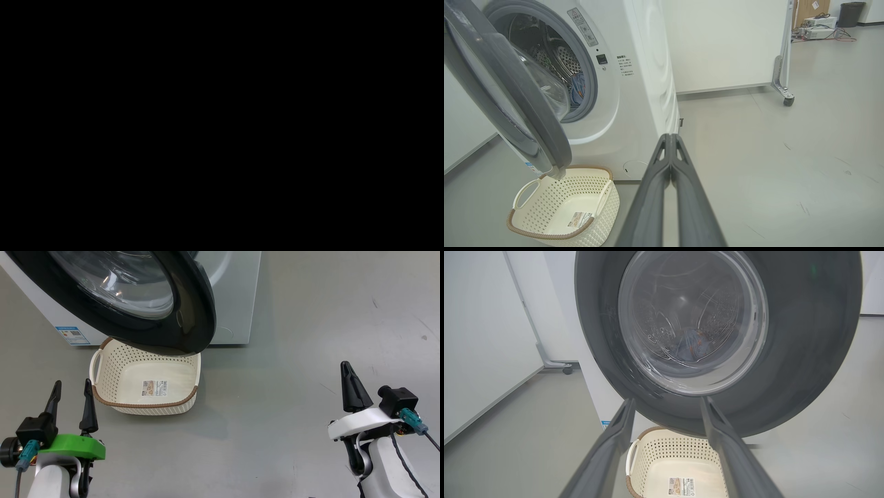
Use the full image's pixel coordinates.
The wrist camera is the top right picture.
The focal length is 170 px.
Q1. Tell me whether the spot at pixel (818, 217) is closer to the camera than the spot at pixel (707, 114).
A1. yes

Q2. The spot at pixel (814, 228) vs the clothes at (577, 88): is the first one farther from the camera?
A2. no

Q3. how about the spot at pixel (719, 114), is it farther than 60 in from the camera
A3. no

Q4. depth of the spot at pixel (599, 146)
A4. 22 in

Q5. Depth to the spot at pixel (583, 179), please.
A5. 24 in

Q6. Checking: how far is the spot at pixel (663, 95) from my camera right now?
A6. 23 in

Q7. Roughly how far is the spot at pixel (814, 228) from the clothes at (577, 88) in the actual scene?
A7. 33 in

Q8. Measure how far the spot at pixel (818, 217) and the spot at pixel (599, 146) are from each other.
A8. 27 in

